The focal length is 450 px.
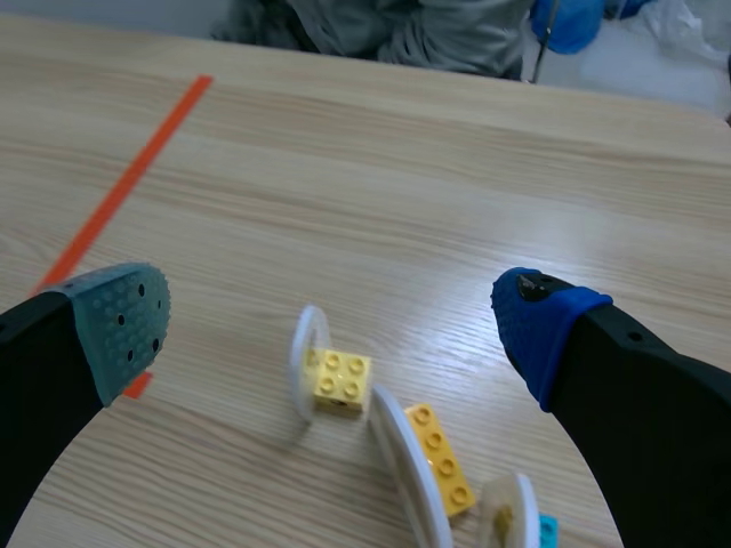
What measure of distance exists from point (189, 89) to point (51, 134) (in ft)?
0.48

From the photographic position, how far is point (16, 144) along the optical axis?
455mm

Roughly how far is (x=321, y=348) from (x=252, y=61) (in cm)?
37.3

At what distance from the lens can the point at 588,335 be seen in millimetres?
87

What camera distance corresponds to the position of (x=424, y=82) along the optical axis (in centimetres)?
47.2

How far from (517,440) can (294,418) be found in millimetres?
149

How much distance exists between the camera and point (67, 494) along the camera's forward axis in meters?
0.29

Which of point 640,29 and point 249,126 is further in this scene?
point 640,29

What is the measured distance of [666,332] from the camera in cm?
32.1

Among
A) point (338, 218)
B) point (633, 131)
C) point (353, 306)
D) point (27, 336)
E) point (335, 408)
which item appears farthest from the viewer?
point (633, 131)

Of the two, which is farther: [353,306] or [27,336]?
[353,306]

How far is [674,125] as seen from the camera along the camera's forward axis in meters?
0.42

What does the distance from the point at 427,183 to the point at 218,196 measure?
19.0 centimetres

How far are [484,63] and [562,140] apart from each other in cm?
27.6

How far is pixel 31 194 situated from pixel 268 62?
0.907 ft

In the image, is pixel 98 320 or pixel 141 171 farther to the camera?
pixel 141 171

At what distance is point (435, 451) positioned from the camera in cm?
26.8

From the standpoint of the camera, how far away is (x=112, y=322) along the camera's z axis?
96 mm

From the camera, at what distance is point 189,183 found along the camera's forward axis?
0.42 metres

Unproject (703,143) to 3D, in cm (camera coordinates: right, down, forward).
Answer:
(30.8, -12.0, 41.1)

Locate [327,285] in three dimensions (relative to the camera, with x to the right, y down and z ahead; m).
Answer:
(-0.036, 0.011, 0.354)

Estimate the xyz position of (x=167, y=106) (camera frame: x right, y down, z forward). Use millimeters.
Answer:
(-218, -176, 472)

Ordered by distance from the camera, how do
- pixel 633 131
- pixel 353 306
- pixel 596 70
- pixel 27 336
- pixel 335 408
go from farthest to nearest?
pixel 596 70, pixel 633 131, pixel 353 306, pixel 335 408, pixel 27 336
